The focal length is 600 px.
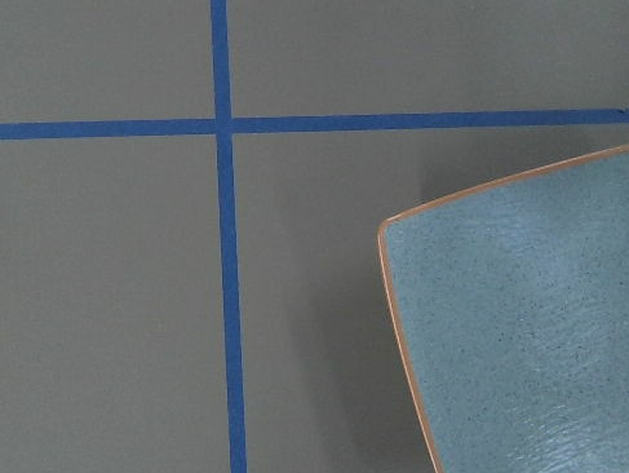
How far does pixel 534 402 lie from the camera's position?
0.344 meters

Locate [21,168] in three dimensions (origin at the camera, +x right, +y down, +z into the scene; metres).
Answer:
(-0.184, -0.042, 0.375)

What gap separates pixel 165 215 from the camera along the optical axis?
382 millimetres

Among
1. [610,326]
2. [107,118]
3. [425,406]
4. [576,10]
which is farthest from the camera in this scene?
[576,10]

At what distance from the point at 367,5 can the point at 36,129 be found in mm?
228

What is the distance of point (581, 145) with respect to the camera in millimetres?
410

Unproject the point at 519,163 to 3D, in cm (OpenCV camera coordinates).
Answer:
(13.8, -4.9, 40.5)

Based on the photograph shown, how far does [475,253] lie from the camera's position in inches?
13.48

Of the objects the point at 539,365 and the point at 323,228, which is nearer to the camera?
the point at 539,365

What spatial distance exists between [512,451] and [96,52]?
35.0 centimetres

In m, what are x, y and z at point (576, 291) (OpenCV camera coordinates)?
(0.154, 0.032, 0.354)

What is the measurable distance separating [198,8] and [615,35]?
28.5cm

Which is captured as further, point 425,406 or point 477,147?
point 477,147

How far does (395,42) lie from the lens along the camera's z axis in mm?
403

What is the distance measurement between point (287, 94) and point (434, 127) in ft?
0.328

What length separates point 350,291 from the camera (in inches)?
15.32

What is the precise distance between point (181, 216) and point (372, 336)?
14.5cm

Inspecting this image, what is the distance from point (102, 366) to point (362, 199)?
0.643 feet

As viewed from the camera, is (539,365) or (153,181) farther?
(153,181)

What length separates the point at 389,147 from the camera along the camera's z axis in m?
0.398

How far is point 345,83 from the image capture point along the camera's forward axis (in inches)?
15.68

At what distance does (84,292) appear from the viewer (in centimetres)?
37.4

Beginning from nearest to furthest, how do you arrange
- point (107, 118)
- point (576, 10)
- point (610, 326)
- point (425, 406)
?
1. point (425, 406)
2. point (610, 326)
3. point (107, 118)
4. point (576, 10)
